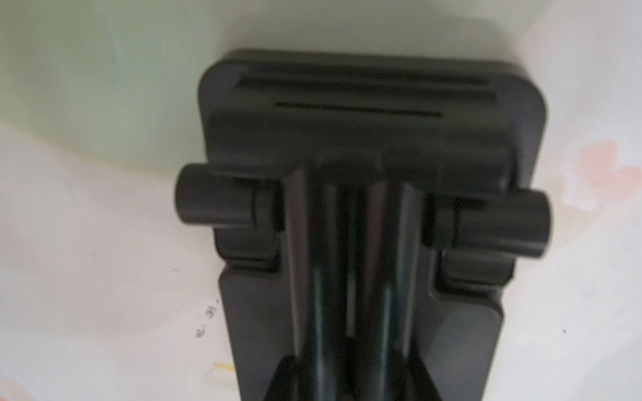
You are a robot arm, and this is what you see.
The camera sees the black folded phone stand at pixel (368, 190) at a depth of 7 centimeters.
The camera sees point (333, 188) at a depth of 7 centimeters.
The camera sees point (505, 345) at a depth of 12 centimeters.
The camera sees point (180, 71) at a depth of 9 centimeters.
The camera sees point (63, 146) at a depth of 11 centimeters.
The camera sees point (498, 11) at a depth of 7 centimeters.
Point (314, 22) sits 8 centimeters from the camera.
